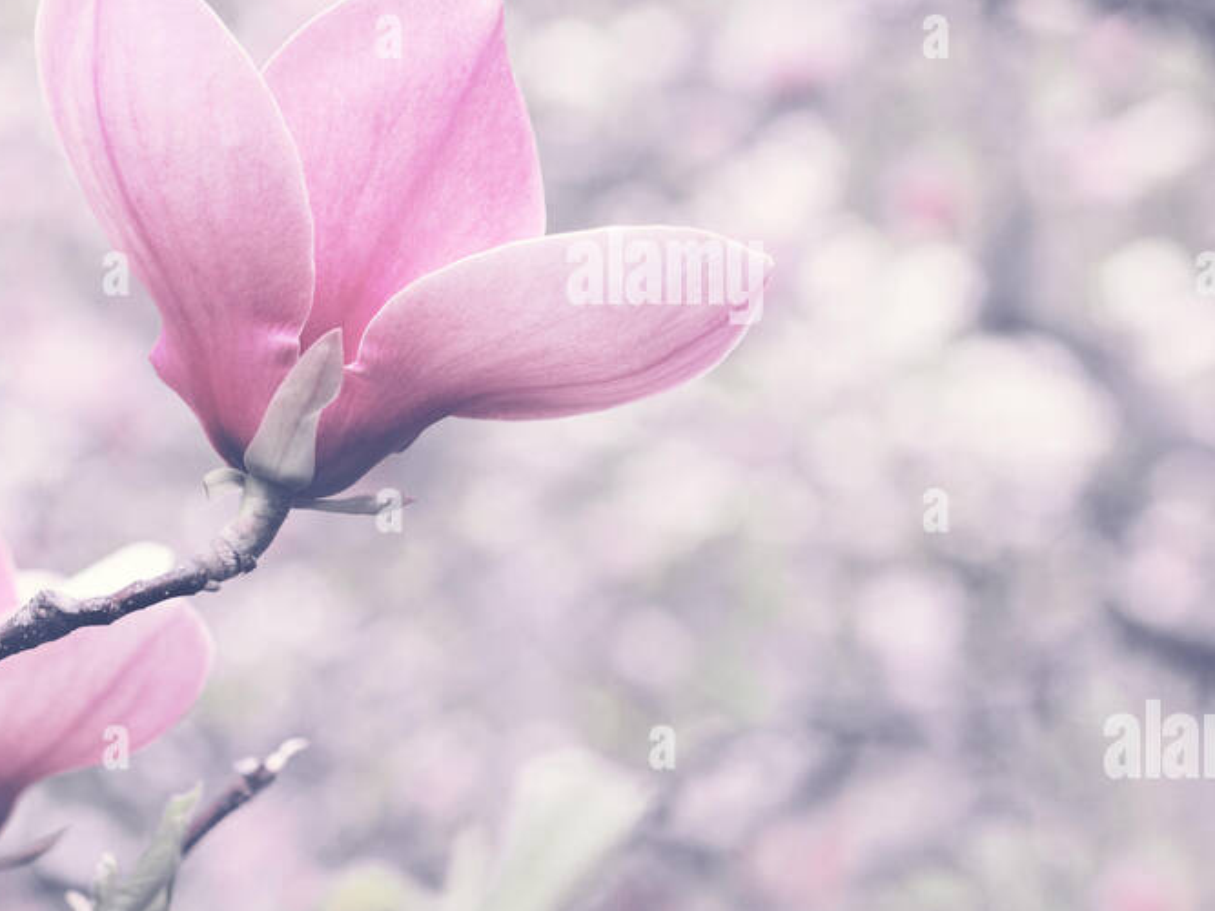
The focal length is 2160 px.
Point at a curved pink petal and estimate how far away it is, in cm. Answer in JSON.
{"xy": [181, 170], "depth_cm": 28.6}
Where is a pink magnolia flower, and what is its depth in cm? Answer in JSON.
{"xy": [359, 215], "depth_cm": 30.3}
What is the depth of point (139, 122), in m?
0.285
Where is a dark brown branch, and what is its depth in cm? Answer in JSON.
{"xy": [90, 611], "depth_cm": 28.3}
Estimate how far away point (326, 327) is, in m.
0.309
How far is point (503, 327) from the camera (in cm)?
29.1
